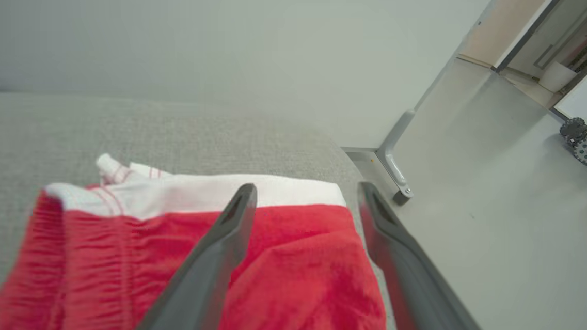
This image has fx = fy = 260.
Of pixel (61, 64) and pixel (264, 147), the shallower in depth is pixel (264, 147).
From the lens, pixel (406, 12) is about 52 cm away.
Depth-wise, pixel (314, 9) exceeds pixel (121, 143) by 29 cm.
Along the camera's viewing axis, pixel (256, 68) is 53 cm out.
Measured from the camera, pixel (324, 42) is 53 cm away.
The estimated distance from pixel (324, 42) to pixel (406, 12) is 18 cm.
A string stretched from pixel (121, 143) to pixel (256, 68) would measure 39 cm.
